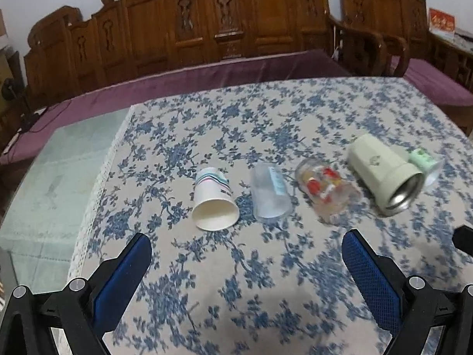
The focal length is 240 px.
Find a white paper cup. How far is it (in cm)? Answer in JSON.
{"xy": [216, 211], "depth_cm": 34.1}
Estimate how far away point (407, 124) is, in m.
0.518
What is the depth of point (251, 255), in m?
0.328
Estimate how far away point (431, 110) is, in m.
0.565
